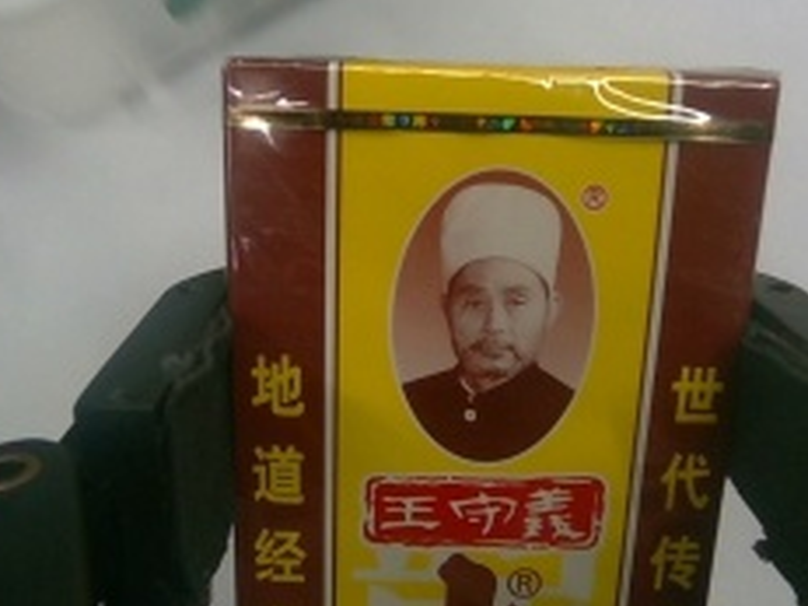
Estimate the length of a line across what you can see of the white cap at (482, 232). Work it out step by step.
Physical size ≈ 1.3 cm
Opposite edges: (442, 231), (557, 235)
Apparent size = √((557 − 442)² + (235 − 231)²) = 115 px
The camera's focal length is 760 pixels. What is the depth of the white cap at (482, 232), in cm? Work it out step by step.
Depth = focal length × physical size / apparent size = 760 × 1.3 / 115 = 8.6 cm
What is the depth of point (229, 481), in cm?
8.5
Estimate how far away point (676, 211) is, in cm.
8.2
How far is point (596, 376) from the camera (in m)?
0.086
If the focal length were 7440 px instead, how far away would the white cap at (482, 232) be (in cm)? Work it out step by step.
Depth = focal length × physical size / apparent size = 7440 × 1.3 / 115 = 84.1 cm
